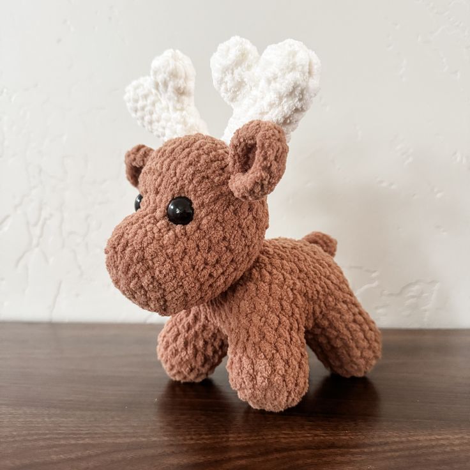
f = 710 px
<question>Camera-to-moose tail range, in metres?</question>
<answer>roughly 0.426 metres</answer>
<question>Compute the norm of the vector from the moose ear at pixel (257, 159) to the moose leg at pixel (269, 363). (in metres)</question>
<answer>roughly 0.101 metres</answer>
<question>What distance is the white crocheted antler at pixel (265, 82) from the camera at, in metres?</question>
<answer>roughly 0.354 metres</answer>
<question>Measure how far the moose tail at pixel (322, 241) and the spot at (429, 59) are from each other. (in metres)</question>
<answer>roughly 0.147 metres</answer>
<question>I'd like the distance from the camera to the moose leg at pixel (269, 363). (in metres)</question>
<answer>roughly 0.348 metres</answer>
<question>Is the moose ear at pixel (257, 159) less than 0.8 metres away from where the picture was taken? (yes/no)</question>
<answer>yes</answer>
<question>How far does the camera sit from the moose hind leg at pixel (345, 336), in metres?</question>
<answer>roughly 0.384 metres</answer>
